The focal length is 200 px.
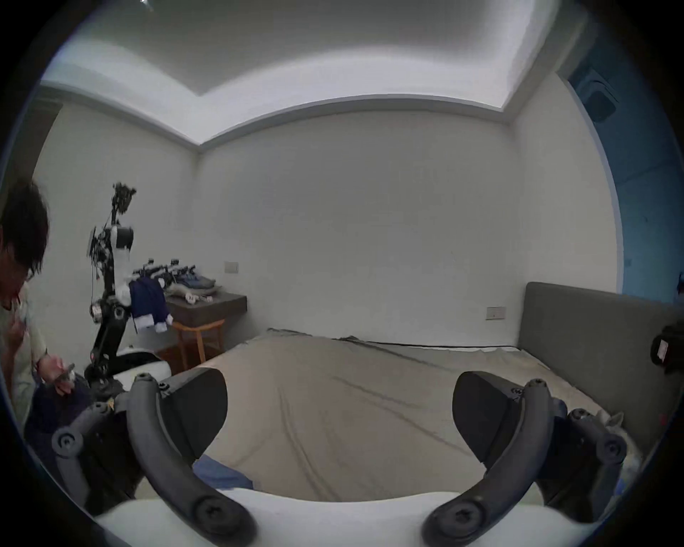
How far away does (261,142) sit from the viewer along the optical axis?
1.552 m

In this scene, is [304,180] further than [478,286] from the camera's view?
Yes

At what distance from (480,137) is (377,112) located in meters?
0.875

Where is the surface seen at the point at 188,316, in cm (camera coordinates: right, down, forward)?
(-101.6, 27.9, 107.5)

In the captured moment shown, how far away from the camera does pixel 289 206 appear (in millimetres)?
1509

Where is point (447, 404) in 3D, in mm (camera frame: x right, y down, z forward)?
(437, 539, 653)

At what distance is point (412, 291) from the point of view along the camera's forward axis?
1336 millimetres

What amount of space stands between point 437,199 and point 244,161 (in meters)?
1.724

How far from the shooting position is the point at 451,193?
123.0cm

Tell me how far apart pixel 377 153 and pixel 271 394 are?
1644mm

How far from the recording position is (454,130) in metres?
1.178

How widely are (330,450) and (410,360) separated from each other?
776mm

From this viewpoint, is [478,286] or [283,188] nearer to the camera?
[478,286]

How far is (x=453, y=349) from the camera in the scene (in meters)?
1.227

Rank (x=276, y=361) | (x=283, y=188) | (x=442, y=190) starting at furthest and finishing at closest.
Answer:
(x=283, y=188) → (x=442, y=190) → (x=276, y=361)

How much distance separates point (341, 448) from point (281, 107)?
2.292 metres

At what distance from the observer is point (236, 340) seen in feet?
5.603

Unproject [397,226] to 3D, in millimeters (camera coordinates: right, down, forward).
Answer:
(376, -331, 1337)

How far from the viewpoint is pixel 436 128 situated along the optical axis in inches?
47.76

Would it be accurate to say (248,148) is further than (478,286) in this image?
Yes

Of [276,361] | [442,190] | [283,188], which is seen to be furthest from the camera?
[283,188]

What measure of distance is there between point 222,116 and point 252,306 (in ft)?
6.307

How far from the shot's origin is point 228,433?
1.502ft
